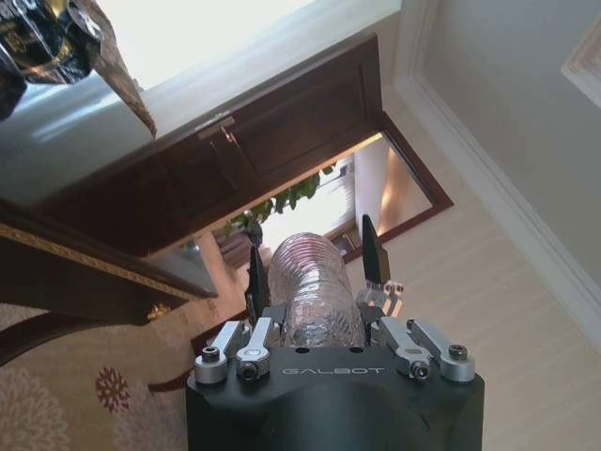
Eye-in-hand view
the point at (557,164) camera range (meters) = 2.07
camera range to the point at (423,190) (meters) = 2.59
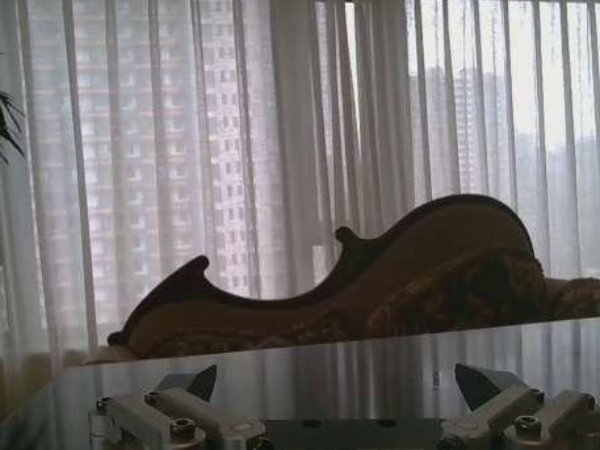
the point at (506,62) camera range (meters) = 2.78
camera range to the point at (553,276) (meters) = 2.76
